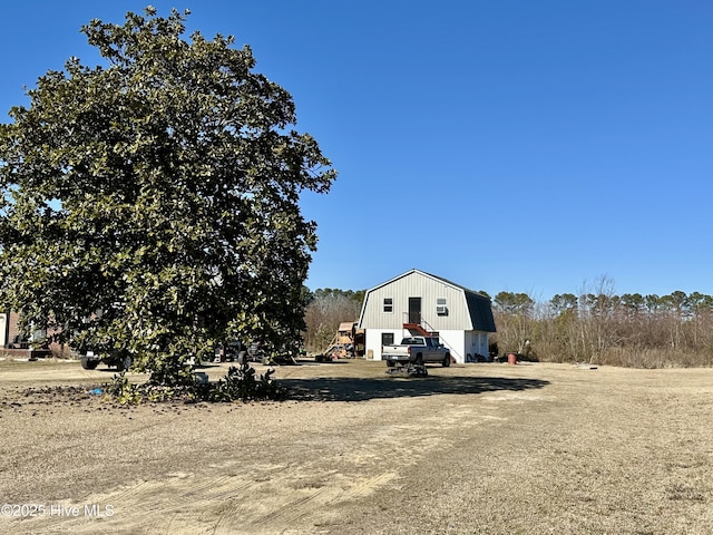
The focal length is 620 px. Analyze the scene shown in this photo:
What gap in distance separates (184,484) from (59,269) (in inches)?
368

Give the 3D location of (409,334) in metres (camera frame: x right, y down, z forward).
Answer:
(3.97, 5.05, 46.38)

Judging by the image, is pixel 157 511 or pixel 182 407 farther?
pixel 182 407

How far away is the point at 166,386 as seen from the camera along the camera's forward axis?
1661cm

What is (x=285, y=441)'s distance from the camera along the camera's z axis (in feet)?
34.8

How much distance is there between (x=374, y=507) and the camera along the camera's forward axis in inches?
263

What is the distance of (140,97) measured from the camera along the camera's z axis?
15828 mm

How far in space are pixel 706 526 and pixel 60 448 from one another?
8759mm

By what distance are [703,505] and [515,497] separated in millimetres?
2066

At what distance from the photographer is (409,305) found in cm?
4797

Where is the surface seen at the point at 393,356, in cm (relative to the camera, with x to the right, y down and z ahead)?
(193, 459, 3206)

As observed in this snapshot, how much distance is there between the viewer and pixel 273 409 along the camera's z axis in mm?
14969

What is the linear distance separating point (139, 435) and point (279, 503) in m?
5.11

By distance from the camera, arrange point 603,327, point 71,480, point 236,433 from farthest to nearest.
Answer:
point 603,327
point 236,433
point 71,480

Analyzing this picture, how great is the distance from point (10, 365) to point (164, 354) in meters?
19.7

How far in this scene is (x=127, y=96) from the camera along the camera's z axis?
1553cm

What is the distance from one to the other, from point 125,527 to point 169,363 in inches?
380

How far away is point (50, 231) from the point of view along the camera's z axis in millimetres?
15477

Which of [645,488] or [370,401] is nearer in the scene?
[645,488]

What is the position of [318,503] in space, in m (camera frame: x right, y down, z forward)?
(-0.42, 2.60, 6.82)

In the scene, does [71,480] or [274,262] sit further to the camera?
[274,262]

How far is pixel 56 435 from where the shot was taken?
10695 mm

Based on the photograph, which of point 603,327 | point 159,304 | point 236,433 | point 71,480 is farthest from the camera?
point 603,327
